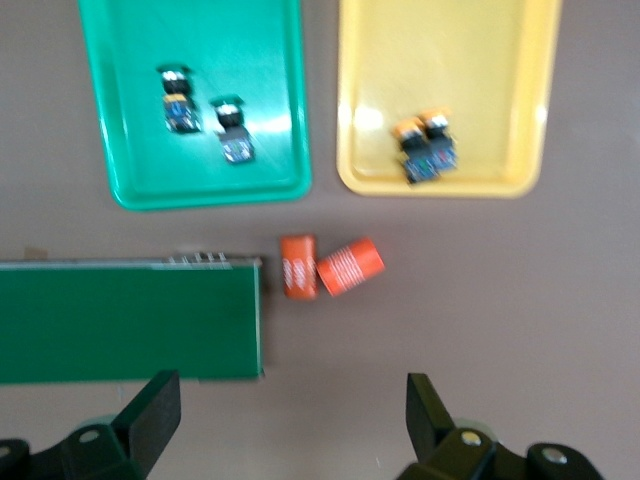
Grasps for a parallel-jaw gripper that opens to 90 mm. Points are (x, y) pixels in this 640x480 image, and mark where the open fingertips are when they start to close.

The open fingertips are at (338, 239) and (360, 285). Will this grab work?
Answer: Yes

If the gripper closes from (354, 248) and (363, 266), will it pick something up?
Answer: No

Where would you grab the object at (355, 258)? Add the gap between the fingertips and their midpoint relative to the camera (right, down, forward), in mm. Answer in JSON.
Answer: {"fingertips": [[337, 242], [359, 282]], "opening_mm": 66, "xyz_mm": [36, 29, 534]}

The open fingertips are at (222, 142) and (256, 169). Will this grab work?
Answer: No

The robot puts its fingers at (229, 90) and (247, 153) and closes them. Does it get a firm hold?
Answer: No

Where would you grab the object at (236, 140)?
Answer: [[214, 141], [256, 130]]

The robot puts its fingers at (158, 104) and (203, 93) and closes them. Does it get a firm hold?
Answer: Yes

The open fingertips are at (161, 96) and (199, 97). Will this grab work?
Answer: Yes

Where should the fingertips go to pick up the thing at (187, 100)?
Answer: [[161, 102], [200, 95]]

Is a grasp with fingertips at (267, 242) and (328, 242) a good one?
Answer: Yes

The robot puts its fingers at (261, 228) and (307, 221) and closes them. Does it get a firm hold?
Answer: No

